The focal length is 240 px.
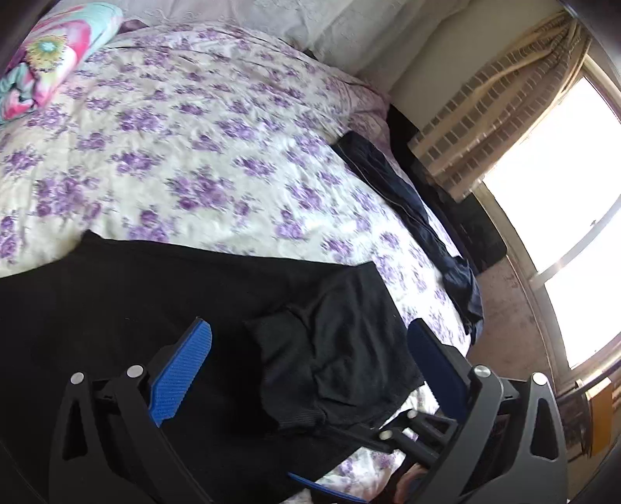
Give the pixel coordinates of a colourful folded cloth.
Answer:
(45, 54)

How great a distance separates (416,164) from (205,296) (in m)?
0.90

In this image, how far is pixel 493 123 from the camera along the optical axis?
51.4cm

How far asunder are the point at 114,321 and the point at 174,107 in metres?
0.33

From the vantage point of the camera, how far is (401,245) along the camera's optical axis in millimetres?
439

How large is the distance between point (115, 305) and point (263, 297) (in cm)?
12.4

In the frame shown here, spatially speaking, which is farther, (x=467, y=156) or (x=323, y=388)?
(x=467, y=156)

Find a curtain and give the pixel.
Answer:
[497,100]

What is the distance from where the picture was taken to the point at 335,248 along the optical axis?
0.31m

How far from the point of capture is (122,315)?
0.12 meters

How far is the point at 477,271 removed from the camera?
77.8cm

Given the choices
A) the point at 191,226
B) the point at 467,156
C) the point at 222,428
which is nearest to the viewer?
the point at 222,428

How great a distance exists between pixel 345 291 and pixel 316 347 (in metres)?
0.08

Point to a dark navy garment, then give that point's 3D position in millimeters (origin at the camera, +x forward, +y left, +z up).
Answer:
[408,210], at (515, -230, 105)

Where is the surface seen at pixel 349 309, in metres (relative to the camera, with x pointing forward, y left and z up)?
(0.252, -0.044, -0.058)

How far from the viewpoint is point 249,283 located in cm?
20.1

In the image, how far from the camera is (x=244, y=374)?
0.16 meters

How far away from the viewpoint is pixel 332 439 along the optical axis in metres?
0.16

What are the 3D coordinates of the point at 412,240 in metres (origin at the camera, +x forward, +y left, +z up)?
(0.491, -0.227, 0.033)

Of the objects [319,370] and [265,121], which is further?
[265,121]
